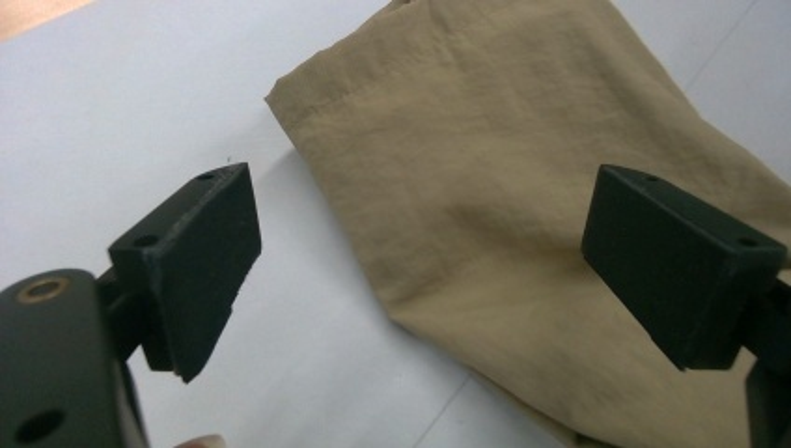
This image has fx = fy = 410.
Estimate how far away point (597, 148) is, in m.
0.150
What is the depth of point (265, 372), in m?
0.160
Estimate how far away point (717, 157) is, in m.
0.143
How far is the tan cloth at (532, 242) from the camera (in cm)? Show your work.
True size: about 13.0 cm
Endpoints: (432, 340), (683, 97)
Size in pixels = sqrt((683 - 432)^2 + (340 - 97)^2) = 349 px
Depth = focal length * true size / size in pixels = 410 * 13.0 / 349 = 15.3 cm
